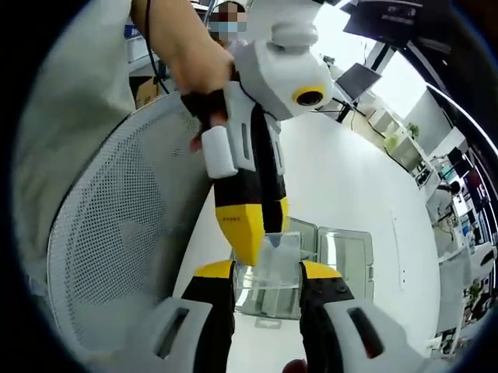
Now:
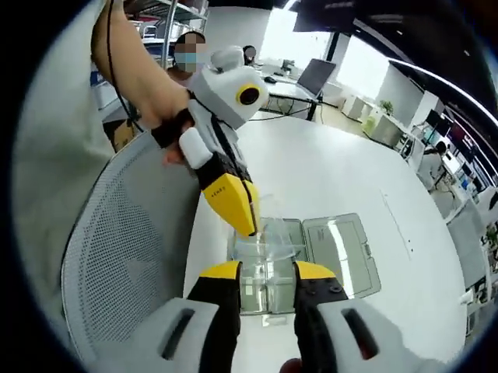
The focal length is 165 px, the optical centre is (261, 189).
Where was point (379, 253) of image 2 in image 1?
[375, 276]
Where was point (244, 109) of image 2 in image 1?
moved
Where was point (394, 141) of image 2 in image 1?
[411, 165]
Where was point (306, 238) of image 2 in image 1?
[318, 244]
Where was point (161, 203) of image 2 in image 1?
[174, 174]
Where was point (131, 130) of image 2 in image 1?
[156, 88]
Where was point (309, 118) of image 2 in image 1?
[339, 120]
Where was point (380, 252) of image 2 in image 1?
[376, 274]
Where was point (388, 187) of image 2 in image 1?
[399, 212]
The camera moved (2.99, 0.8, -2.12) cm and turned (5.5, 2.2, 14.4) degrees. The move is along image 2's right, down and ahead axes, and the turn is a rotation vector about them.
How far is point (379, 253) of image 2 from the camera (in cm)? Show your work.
Match in image 1: (375, 276)
Lens distortion: too large to triangulate
Depth: about 30.9 cm
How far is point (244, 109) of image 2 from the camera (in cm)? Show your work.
Match in image 1: it moved, so can't triangulate
Depth: about 16.3 cm
